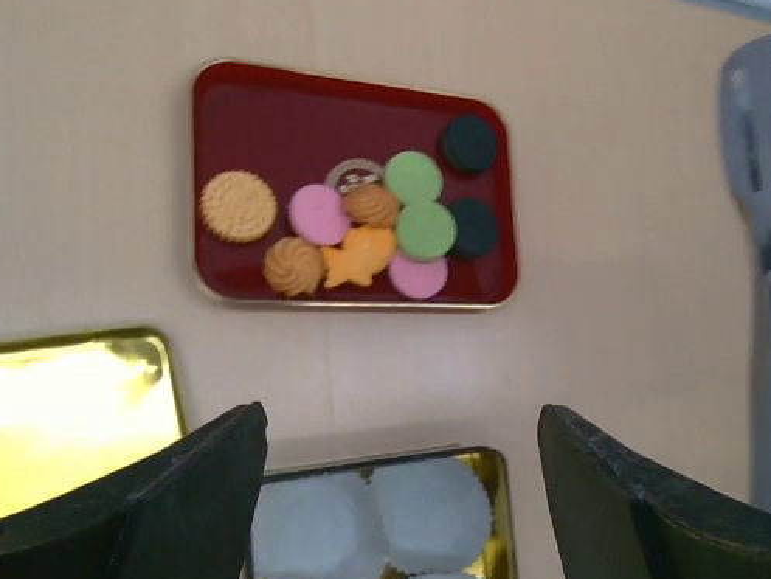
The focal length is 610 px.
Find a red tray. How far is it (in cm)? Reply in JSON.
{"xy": [283, 124], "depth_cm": 42.7}
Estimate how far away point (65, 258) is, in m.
0.37
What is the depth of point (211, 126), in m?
0.41
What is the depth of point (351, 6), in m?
0.46
